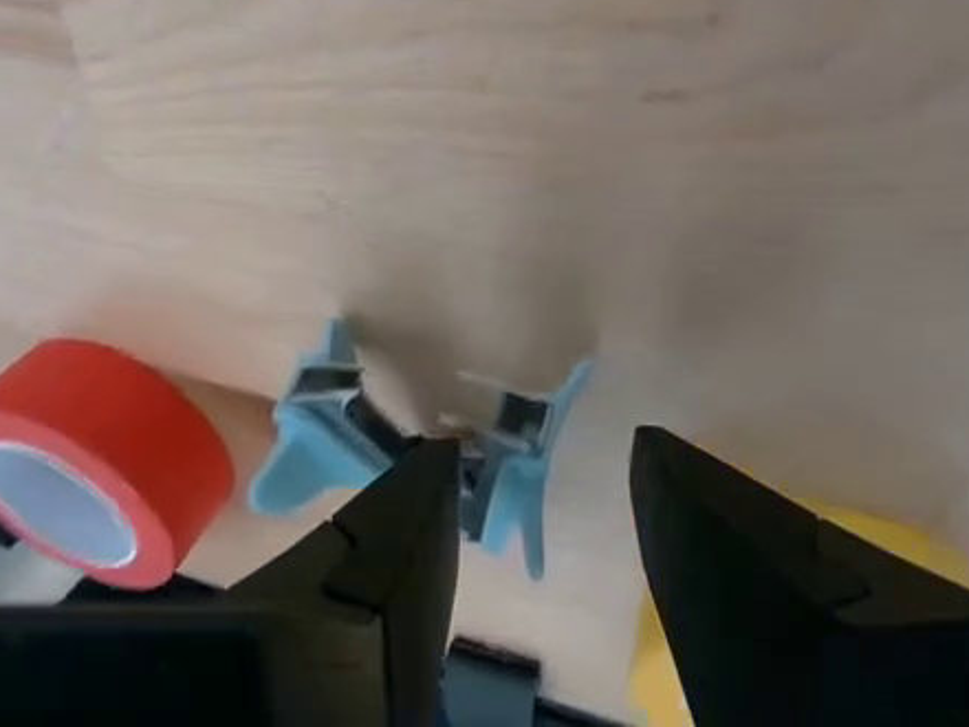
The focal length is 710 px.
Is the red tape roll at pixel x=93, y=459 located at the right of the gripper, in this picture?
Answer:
No
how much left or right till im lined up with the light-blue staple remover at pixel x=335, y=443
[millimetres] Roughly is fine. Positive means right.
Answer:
-34
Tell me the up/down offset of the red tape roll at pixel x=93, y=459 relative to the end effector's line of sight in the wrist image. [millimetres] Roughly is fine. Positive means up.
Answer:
-22
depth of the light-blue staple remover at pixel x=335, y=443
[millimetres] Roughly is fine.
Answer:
119
